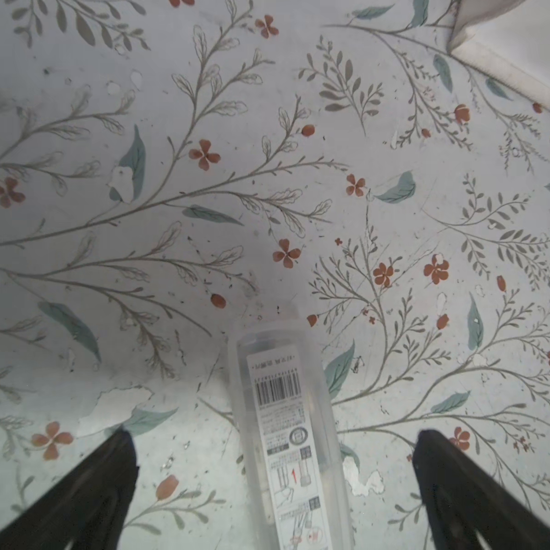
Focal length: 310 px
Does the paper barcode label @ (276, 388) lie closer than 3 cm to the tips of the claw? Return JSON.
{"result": false}

